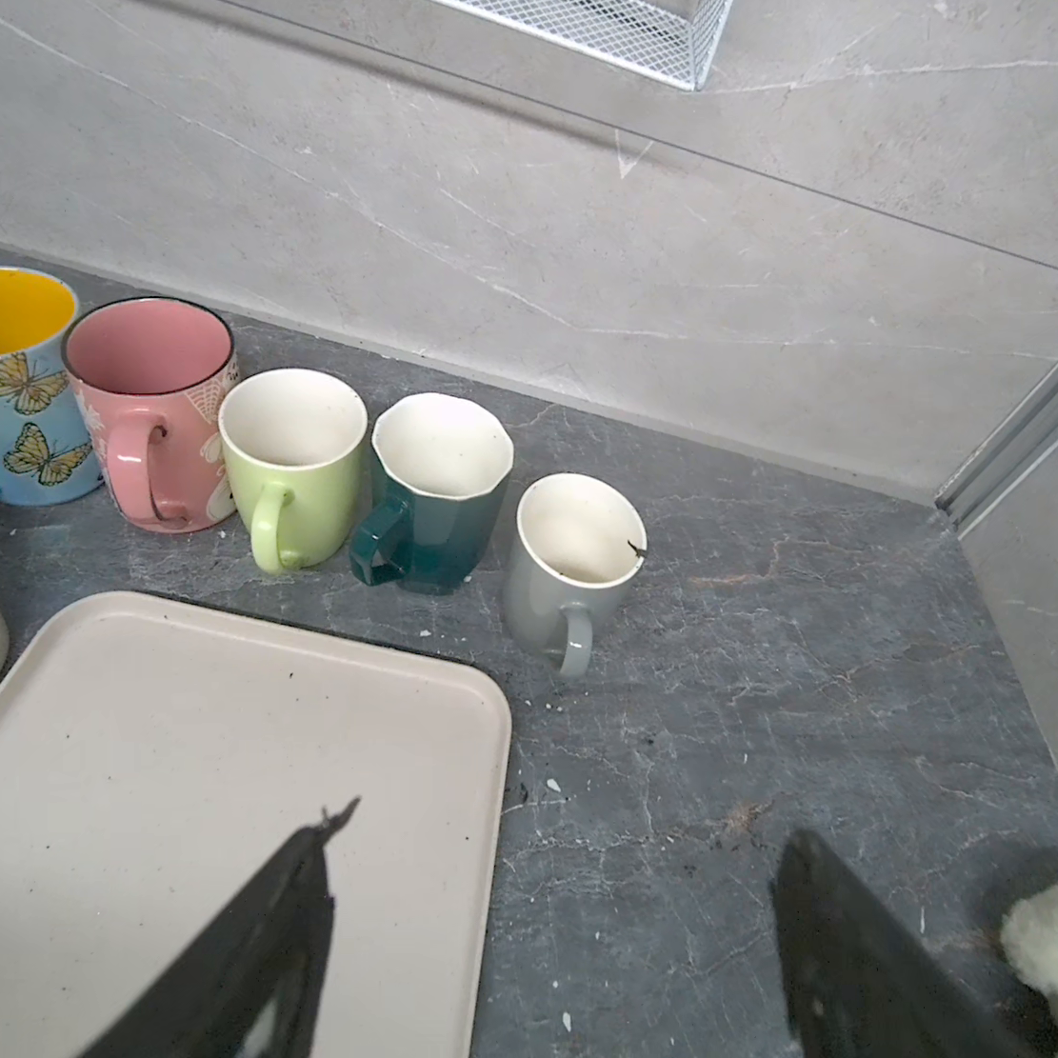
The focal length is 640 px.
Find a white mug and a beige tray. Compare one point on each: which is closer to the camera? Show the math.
White mug: at (582, 543), depth ~ 41.0 cm
Beige tray: at (175, 729), depth ~ 35.2 cm
Depths: 35.2 < 41.0
Closer: beige tray
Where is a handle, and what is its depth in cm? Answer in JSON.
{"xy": [366, 543], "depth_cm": 35.2}
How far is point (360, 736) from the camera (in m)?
0.38
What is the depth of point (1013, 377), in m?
0.60
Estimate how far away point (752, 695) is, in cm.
46.6
